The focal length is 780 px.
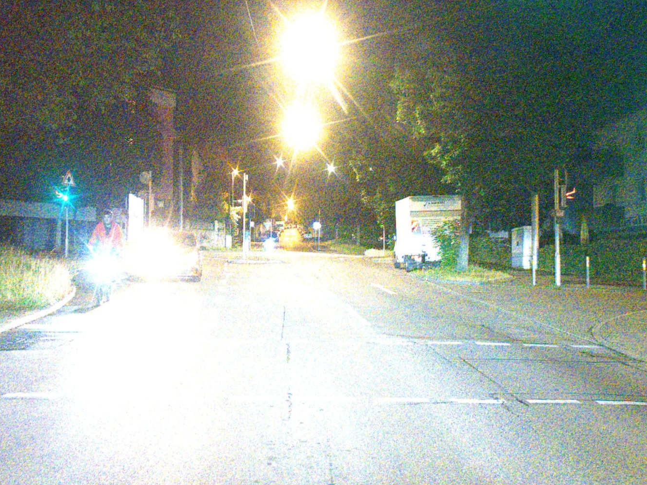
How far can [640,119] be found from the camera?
139 feet

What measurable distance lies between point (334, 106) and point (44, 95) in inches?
1050

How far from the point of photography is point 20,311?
45.6 feet

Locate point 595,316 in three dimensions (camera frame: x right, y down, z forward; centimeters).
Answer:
(518, 135, 1499)

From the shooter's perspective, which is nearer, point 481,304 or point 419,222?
point 481,304

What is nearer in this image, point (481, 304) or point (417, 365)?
point (417, 365)

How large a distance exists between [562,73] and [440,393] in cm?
2051

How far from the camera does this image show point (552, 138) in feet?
87.6

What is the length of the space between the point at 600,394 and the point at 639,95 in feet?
143

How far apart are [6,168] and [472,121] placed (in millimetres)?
26301

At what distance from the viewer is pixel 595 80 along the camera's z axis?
27.3 metres

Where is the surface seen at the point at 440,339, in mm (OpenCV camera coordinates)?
(1738, 1373, 11676)

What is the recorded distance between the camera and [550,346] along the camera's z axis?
11247 mm

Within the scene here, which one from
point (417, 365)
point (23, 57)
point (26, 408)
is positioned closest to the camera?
point (26, 408)

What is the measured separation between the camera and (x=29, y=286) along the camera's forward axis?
49.1ft

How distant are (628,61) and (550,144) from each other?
3.74 metres

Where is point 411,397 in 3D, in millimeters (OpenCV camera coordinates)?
(845, 1420, 7526)

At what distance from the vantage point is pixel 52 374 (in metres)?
8.45

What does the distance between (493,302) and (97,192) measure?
36250 millimetres

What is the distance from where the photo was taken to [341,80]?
44.1 meters

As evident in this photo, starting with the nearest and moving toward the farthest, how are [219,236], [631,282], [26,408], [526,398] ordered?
[26,408] → [526,398] → [631,282] → [219,236]

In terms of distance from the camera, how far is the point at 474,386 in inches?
321

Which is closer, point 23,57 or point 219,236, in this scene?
point 23,57
